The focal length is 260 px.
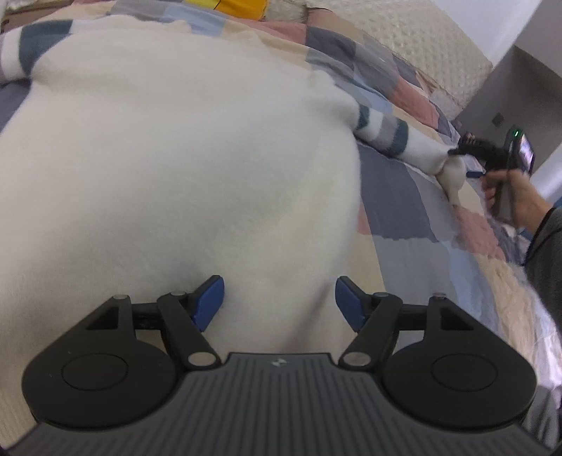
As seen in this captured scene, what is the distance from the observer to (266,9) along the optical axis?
78.2 centimetres

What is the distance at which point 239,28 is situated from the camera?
0.55 metres

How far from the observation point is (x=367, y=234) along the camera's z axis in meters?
0.26

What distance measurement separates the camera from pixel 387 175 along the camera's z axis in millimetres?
372

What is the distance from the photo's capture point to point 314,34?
2.203 ft

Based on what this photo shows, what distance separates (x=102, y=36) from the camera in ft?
0.70

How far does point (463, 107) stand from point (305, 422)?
67.30 inches

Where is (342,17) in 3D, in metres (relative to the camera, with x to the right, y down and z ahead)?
(0.250, -0.840, 0.833)

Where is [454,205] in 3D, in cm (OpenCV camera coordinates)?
(35.6, -3.3, 46.1)

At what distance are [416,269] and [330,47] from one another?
2.383 feet

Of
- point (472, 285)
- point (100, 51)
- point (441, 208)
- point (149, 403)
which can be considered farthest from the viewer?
point (441, 208)

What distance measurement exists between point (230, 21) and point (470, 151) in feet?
2.16

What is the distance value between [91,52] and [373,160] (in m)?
0.41

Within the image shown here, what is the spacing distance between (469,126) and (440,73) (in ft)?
1.62

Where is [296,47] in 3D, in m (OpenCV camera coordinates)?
(0.042, -0.483, 0.625)

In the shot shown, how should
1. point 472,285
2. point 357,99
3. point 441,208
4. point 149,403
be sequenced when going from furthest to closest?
1. point 357,99
2. point 441,208
3. point 472,285
4. point 149,403

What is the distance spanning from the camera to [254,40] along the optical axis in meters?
0.42

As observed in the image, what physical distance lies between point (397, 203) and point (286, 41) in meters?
0.57

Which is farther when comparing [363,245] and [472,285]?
[472,285]

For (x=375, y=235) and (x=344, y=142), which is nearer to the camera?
(x=375, y=235)

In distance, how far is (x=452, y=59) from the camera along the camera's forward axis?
0.95 m

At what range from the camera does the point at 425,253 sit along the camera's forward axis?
0.940 feet

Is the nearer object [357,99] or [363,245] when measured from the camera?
[363,245]
